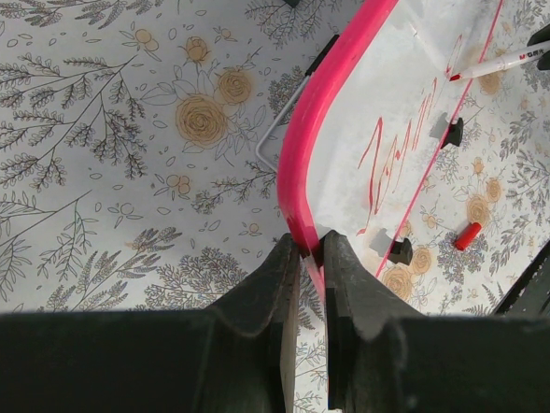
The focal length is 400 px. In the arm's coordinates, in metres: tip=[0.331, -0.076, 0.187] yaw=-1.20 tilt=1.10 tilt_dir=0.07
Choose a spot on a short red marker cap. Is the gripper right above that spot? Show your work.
Short red marker cap: pixel (464, 240)
Spot straight below the gripper: (200, 246)
Error right in the picture ~ 0.287 m
Error up in the picture ~ 0.009 m
Picture right, in the arm's axes = (cos(yaw), sin(yaw)) = (cos(-1.20), sin(-1.20)) = (0.362, -0.932)
Picture up, in the arm's axes = (-sin(yaw), cos(yaw)) = (0.932, 0.362)
Move = error right * picture right + error up * picture up = 0.287 * (0.362, -0.932) + 0.009 * (0.932, 0.362) = (0.112, -0.264) m
Target = tip + move = (0.331, -0.076) + (0.112, -0.264) = (0.443, -0.340) m
Length of the move = sqrt(0.112**2 + (-0.264)**2) = 0.287 m
Lined up (within 0.02 m)? 0.287 >= 0.02, so no
